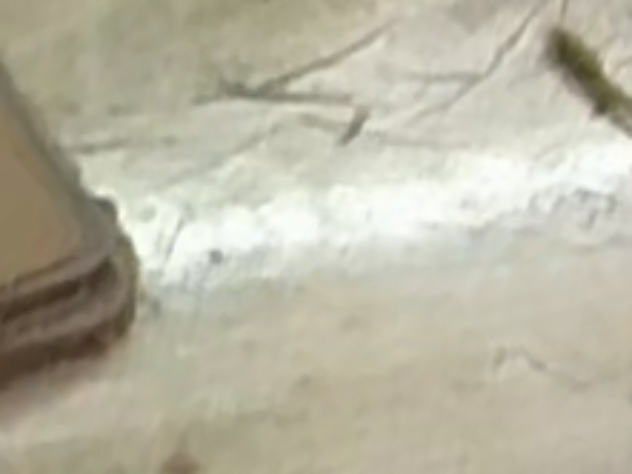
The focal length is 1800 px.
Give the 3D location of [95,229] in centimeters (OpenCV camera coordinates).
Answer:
(-6.7, -0.2, 55.0)

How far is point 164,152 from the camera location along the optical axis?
23.31 inches

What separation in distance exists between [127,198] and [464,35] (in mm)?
135

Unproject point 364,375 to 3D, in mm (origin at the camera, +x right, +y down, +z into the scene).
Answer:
(15, 42, 549)

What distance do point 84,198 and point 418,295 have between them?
0.11 metres

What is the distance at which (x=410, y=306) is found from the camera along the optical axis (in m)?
0.56

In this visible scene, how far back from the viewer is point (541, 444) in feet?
1.78

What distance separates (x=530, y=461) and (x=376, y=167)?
114 mm

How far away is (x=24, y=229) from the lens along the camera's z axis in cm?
53.7

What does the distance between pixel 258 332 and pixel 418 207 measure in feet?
0.23

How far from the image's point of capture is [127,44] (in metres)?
0.61

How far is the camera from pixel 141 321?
0.56 meters

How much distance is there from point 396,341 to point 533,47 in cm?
13.0

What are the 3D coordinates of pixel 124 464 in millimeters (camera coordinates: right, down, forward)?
(-56, 67, 533)

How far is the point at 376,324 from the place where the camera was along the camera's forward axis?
21.99 inches

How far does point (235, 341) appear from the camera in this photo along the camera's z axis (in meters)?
0.56

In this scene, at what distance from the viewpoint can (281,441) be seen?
1.762 ft

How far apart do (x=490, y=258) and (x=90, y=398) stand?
134 millimetres
